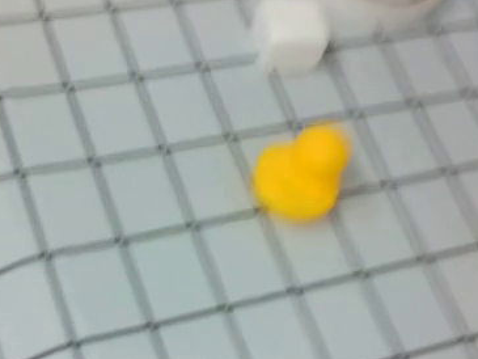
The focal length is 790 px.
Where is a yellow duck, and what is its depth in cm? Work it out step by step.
Position in the image: (296, 178)
Endpoints: (285, 217), (313, 126)
Span in the image = √((313 − 285)² + (217 − 126)²) = 95 px
True span ≈ 4.9 cm
Depth = focal length × true span ÷ span in the image = 790 × 4.9 ÷ 95 = 40.7 cm
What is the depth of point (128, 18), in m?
0.46
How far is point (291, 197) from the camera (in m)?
0.42
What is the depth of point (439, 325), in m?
0.42
